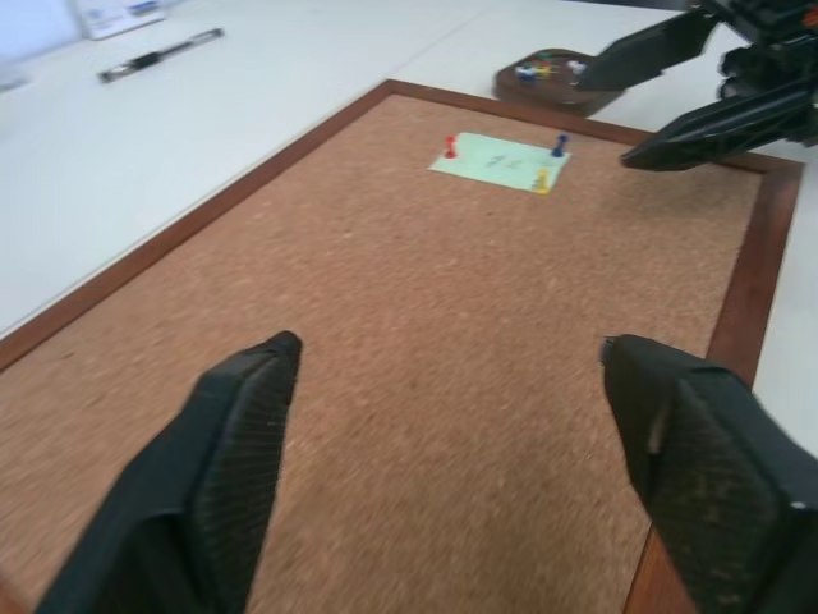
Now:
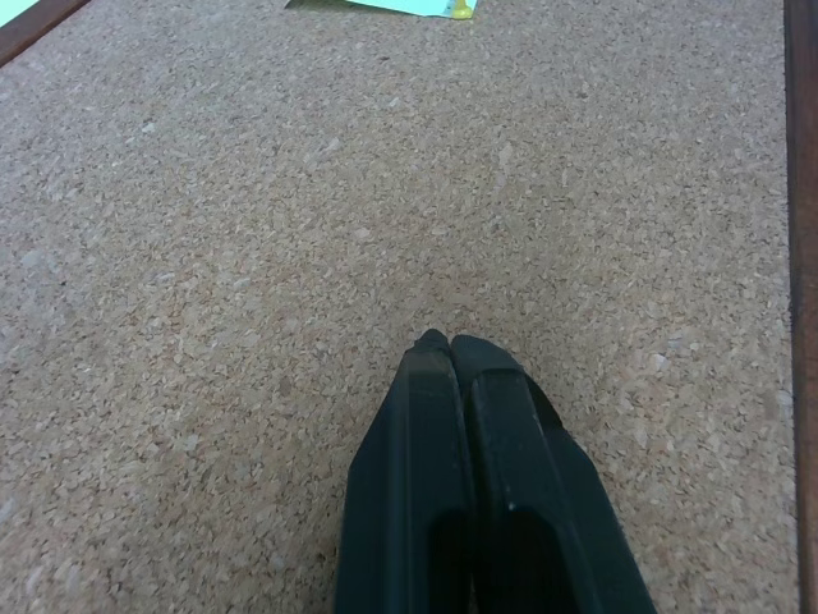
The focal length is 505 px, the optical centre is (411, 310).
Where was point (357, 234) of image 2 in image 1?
[460, 314]
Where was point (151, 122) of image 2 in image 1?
[349, 232]
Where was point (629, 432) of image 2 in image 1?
[587, 436]
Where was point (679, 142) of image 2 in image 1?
[658, 292]
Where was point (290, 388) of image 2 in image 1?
[415, 386]
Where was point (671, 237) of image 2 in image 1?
hidden
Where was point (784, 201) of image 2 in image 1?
[710, 335]
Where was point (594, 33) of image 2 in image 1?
[623, 216]
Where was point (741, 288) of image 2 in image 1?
hidden
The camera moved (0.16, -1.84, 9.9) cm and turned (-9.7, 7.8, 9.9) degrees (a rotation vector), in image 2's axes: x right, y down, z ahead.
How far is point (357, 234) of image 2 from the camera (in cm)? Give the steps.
Match in image 1: (460, 314)
Lens distortion: small
With the camera's turn undone = (460, 314) rotated by (9.7, -7.8, -9.9) degrees = (384, 226)
Parallax in x = 384 - 357 = 27 px
Pixels from centre = 384 - 411 = -27 px
Depth = (focal length × move right - pixels from centre × move ahead) / parallax = (505 × 0.16 - (-27) × 9.9) / 27 = (80.8 - (-267.3)) / 27 = 348.1 / 27 = 12.9 cm
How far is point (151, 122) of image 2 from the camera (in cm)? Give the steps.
Match in image 1: (349, 232)
Lens distortion: small
With the camera's turn undone = (349, 232) rotated by (9.7, -7.8, -9.9) degrees = (252, 157)
Parallax in x = 252 - 151 = 101 px
Pixels from centre = 252 - 411 = -159 px
Depth = (focal length × move right - pixels from centre × move ahead) / parallax = (505 × 0.16 - (-159) × 9.9) / 101 = (80.8 - (-1574.1)) / 101 = 1654.9 / 101 = 16.4 cm
